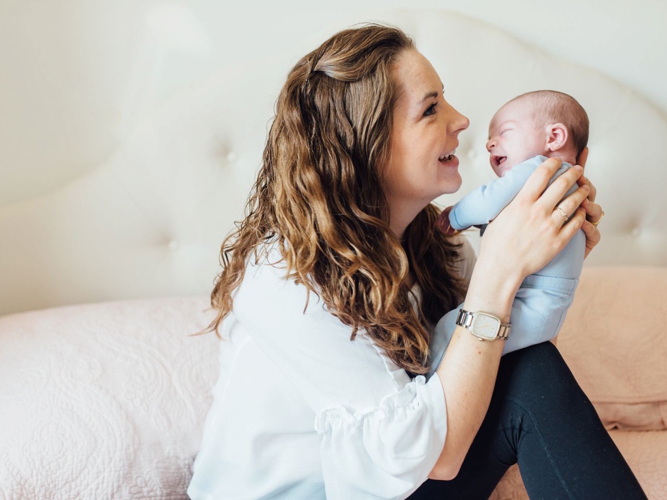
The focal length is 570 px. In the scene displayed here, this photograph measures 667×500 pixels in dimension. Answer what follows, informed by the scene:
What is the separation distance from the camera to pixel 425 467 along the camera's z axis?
814 millimetres

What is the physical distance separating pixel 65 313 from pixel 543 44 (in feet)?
4.63

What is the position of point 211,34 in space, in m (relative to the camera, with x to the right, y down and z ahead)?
(-0.33, -0.58, 1.53)

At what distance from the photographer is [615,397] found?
1204 millimetres

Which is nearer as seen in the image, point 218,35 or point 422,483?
point 422,483

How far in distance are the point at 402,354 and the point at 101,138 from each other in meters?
1.09

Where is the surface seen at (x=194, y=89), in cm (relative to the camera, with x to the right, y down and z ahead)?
(-37, -42, 150)

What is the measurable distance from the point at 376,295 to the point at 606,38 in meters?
1.15

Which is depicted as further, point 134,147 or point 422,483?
point 134,147

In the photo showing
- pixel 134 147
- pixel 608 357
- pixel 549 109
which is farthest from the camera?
pixel 134 147

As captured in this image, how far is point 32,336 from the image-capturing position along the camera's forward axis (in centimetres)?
124

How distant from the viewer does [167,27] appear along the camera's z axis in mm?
1512

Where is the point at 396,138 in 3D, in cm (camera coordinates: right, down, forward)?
(10, -18, 93)

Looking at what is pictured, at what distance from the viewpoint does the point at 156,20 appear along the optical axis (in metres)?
1.51

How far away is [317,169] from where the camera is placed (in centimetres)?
90

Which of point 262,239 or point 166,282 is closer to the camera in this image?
point 262,239

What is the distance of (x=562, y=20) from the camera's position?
1542mm

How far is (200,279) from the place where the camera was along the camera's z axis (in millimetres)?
1561

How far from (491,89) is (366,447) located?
3.45 feet

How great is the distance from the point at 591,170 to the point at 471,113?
358mm

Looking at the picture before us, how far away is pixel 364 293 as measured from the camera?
88cm

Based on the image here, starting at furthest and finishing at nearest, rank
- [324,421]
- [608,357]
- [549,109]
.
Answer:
[608,357]
[549,109]
[324,421]

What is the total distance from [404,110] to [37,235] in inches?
40.7
